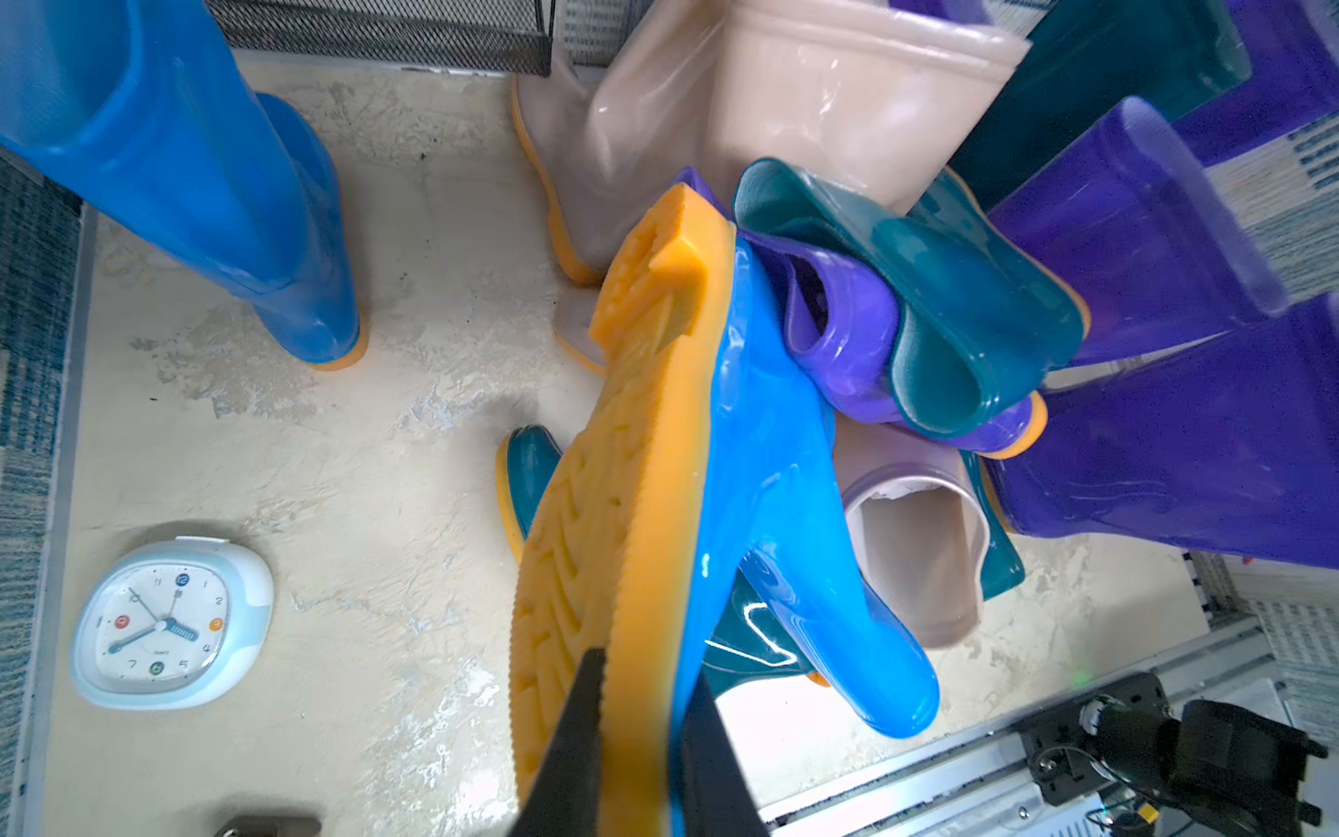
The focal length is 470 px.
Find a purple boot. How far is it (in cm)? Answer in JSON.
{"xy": [1118, 216], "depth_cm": 32.4}
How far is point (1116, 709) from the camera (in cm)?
47.4
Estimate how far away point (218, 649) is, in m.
0.309
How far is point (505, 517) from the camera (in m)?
0.351
